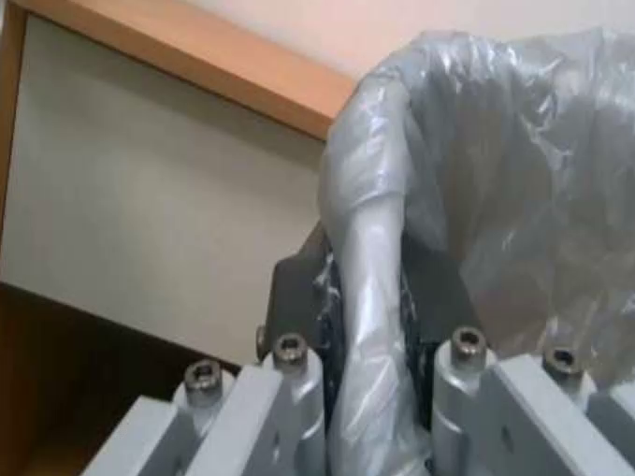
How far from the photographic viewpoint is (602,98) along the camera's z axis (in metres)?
0.17

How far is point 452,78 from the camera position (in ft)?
0.52

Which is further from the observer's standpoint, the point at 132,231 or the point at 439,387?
the point at 132,231

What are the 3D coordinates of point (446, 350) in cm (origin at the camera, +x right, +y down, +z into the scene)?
(2.9, 1.9, 10.1)

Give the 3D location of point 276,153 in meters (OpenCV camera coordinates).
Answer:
(-0.028, -0.044, 0.317)

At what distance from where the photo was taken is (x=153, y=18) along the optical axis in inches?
14.29

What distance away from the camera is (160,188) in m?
0.32

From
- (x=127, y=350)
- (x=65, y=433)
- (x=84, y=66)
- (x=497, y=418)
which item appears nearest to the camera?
(x=497, y=418)

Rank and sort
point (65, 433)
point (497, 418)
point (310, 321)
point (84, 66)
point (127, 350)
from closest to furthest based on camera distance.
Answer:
point (497, 418)
point (310, 321)
point (84, 66)
point (65, 433)
point (127, 350)

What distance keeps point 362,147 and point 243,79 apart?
0.580ft

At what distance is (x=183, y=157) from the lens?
12.41 inches

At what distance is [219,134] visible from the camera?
1.023 feet

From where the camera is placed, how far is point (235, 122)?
310 millimetres

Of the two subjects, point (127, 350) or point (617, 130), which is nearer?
point (617, 130)

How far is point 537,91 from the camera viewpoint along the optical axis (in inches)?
6.54

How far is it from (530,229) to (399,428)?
0.12 metres

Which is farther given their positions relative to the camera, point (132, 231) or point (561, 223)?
point (132, 231)

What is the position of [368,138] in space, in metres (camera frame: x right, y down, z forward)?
(0.015, -0.022, 0.134)

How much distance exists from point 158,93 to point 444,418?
264 millimetres

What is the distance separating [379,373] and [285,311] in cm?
2.6

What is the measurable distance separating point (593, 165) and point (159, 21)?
12.67 inches

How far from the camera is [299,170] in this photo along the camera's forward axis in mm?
322

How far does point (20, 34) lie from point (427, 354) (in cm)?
30.7
